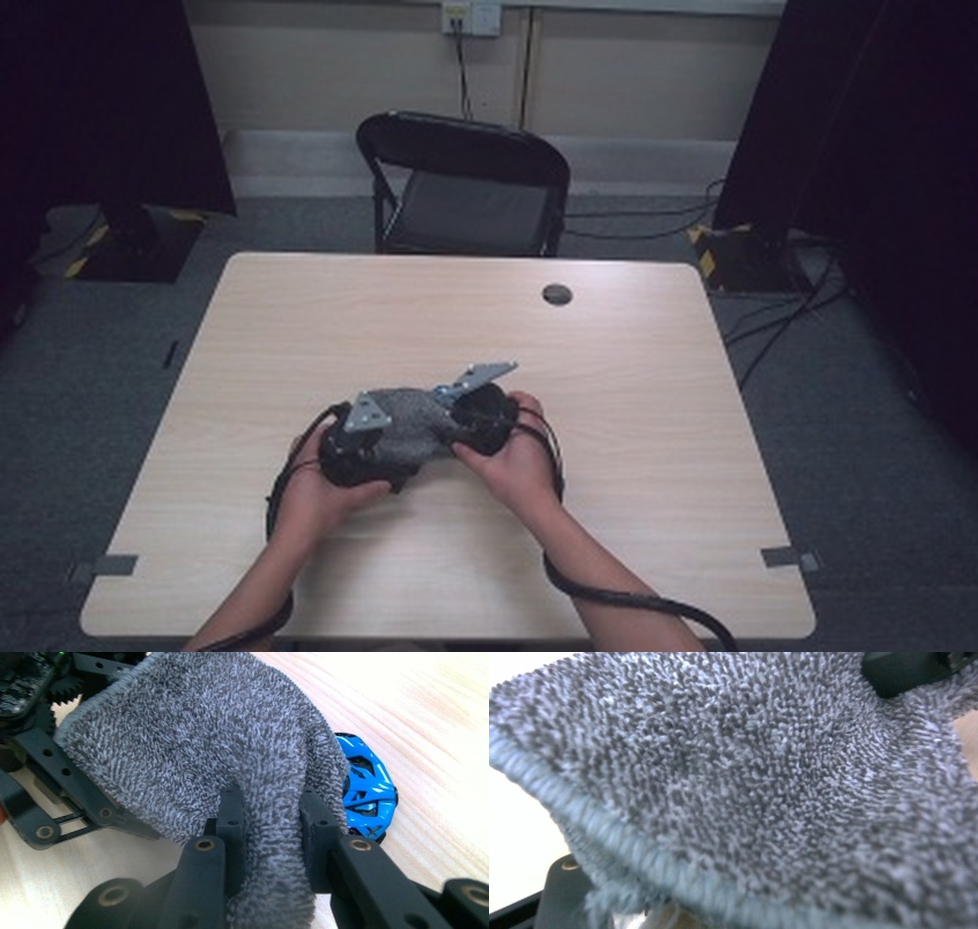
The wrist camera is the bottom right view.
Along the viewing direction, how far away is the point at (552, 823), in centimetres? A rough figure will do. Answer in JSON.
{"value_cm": 11}
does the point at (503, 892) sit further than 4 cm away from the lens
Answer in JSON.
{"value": true}
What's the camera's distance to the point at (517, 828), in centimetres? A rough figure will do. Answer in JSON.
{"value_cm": 11}
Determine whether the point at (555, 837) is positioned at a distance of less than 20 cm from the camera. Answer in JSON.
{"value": true}
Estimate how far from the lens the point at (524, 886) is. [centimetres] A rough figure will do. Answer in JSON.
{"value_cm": 10}
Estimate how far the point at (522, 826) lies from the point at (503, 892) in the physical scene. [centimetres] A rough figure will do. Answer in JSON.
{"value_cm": 3}
